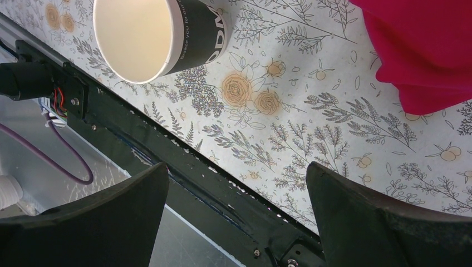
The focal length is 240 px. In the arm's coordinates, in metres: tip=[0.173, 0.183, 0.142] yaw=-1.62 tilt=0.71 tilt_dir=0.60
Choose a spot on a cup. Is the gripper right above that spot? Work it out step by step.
Cup: at (161, 36)
Spot straight below the gripper: (295, 116)
Offset right in the picture ≈ -0.082 m
Offset up in the picture ≈ 0.079 m
Picture right, in the arm's axes = (cos(yaw), sin(yaw)) = (cos(-1.62), sin(-1.62)) = (-0.049, -0.999)
Picture up, in the arm's axes = (-sin(yaw), cos(yaw)) = (0.999, -0.049)
Move = offset right × picture right + offset up × picture up = -0.082 × (-0.049, -0.999) + 0.079 × (0.999, -0.049) = (0.083, 0.078) m
Target = tip + move = (0.173, 0.183) + (0.083, 0.078) = (0.256, 0.261) m
Distance to move = √(0.083² + 0.078²) = 0.114 m
Lined up (within 0.02 m)? 0.114 ≥ 0.02, so no
